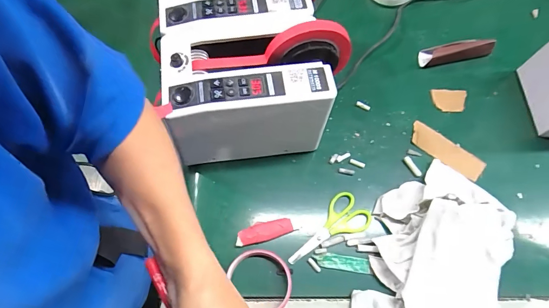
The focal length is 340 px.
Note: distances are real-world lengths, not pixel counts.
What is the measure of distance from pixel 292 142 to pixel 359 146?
0.12 metres

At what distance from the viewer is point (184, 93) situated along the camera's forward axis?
404 mm

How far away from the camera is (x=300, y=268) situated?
46.3 cm

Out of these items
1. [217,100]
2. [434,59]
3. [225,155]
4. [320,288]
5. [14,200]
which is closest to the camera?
[14,200]

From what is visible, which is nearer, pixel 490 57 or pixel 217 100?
pixel 217 100

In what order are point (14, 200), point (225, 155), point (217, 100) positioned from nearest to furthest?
point (14, 200) < point (217, 100) < point (225, 155)

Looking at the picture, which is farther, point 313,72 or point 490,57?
point 490,57

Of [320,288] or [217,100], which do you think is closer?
[217,100]

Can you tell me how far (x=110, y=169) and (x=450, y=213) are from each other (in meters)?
0.39

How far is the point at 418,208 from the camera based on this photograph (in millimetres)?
472

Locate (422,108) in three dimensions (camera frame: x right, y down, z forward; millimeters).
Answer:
(236, -73, 580)

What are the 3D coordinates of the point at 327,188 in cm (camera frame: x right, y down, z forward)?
(7.6, 5.1, 51.4)

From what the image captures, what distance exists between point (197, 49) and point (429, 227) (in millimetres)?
369

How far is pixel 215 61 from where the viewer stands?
1.443 ft

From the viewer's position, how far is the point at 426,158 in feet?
1.78

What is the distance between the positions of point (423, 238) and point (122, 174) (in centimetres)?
36.2

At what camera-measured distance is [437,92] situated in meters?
0.59

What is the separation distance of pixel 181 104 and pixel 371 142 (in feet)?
1.00

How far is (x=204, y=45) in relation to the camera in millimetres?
442

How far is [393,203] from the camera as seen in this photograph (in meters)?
0.49

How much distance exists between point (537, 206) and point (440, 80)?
0.24 m

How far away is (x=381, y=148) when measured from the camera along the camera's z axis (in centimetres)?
54.9

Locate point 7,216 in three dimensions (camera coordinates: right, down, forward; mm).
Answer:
(-173, 41, 206)
